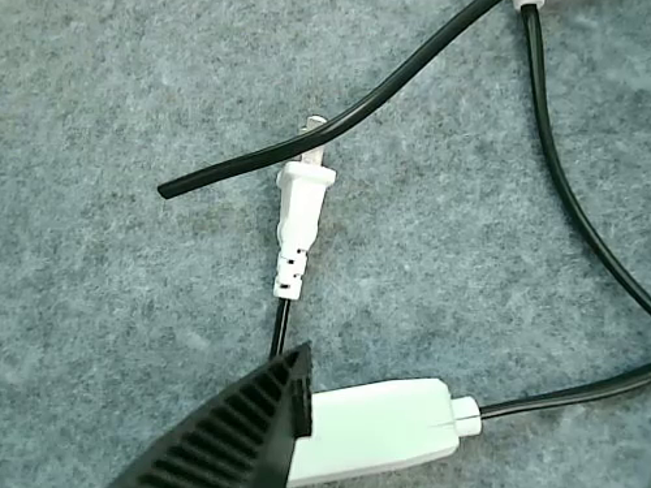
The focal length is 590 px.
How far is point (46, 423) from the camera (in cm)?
18.2
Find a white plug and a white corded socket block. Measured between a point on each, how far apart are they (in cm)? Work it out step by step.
White plug: pixel (305, 180), depth ≈ 16.6 cm
White corded socket block: pixel (388, 424), depth ≈ 14.1 cm
Offset across the image ≈ 6.6 cm
Depth offset = 16.6 − 14.1 = 2.5 cm
Distance = √(offset across the image² + depth offset²) = √(6.6² + 2.5²) = 7.1 cm
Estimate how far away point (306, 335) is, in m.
0.175
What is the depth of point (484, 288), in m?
0.170
